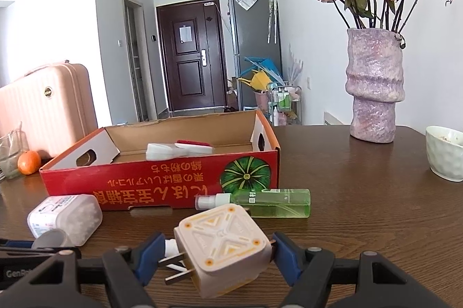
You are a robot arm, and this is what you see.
What's the beige cube-shaped plug adapter's width? Report lengths in centimetres. No need to be exact.
4
